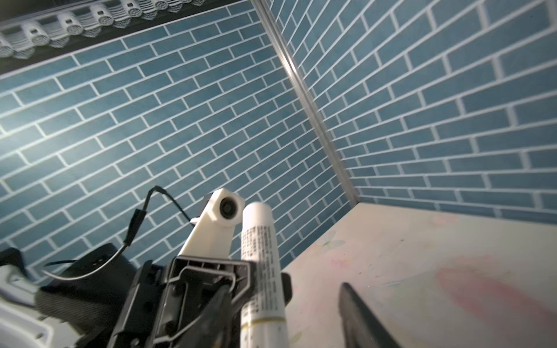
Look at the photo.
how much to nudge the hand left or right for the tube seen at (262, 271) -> About 11 mm left, I think.
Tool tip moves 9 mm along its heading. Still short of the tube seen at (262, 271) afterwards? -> yes
